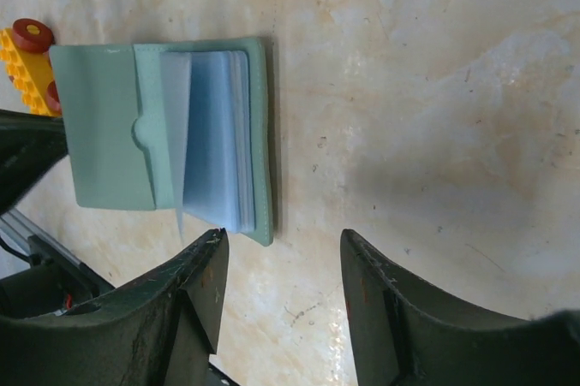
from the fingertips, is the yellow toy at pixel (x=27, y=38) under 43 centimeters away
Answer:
Yes.
